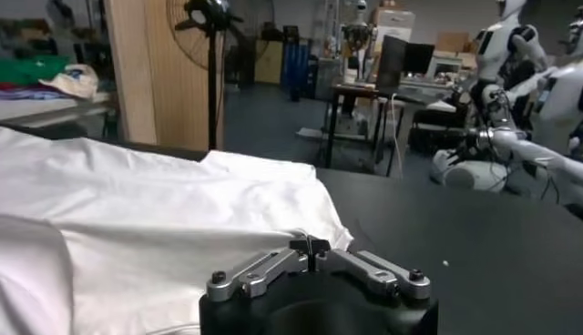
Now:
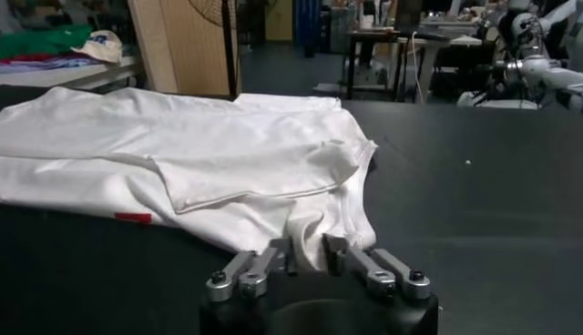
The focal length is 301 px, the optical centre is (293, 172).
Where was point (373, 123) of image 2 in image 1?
[346, 199]
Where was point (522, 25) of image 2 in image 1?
[491, 95]
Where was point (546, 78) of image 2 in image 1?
[514, 150]
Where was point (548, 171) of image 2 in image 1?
[529, 281]
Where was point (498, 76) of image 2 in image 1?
[471, 141]
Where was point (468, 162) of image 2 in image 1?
[444, 263]
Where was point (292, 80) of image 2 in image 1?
[276, 123]
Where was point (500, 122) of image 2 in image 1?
[476, 208]
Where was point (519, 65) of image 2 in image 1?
[490, 134]
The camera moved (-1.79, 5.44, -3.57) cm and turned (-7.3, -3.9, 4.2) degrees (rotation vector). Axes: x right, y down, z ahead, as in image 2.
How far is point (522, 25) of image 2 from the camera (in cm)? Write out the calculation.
Match in image 1: (491, 95)
Lens distortion: small
Corrected for the turn = (491, 95) rotated by (7.3, 3.9, -4.2) degrees = (524, 31)
Disparity in y = 31 - 25 = 6 px, too small to triangulate
Depth: about 194.7 cm
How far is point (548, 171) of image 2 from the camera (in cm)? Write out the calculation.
Match in image 1: (529, 281)
Lens distortion: small
Corrected for the turn = (529, 281) rotated by (7.3, 3.9, -4.2) degrees = (561, 226)
Disparity in y = 226 - 171 = 55 px
Pixels from centre = 226 - 172 = 54 px
Depth = (focal length * move down - pixels from centre * move ahead) / disparity = (301 * 5.44 - 54 * (-3.57)) / 55 = (1637.44 - (-192.78)) / 55 = 1830.22 / 55 = 33.3 cm
